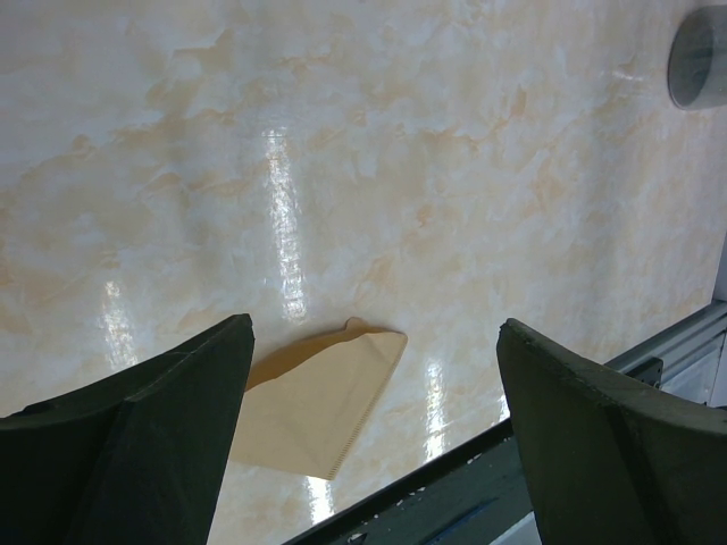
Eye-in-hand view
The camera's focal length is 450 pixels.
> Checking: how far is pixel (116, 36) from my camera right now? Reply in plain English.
That's 18.2cm.
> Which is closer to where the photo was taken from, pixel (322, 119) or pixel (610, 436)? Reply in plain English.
Pixel (610, 436) is the nearer one.
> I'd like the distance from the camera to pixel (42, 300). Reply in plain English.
The camera is 19.1cm from pixel (42, 300).
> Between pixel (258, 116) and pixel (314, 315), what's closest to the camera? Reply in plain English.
Pixel (258, 116) is closer.
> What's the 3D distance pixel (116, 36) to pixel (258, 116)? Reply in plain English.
Somewhere around 6.6cm.
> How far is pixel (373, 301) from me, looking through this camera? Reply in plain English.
29.1cm from the camera.
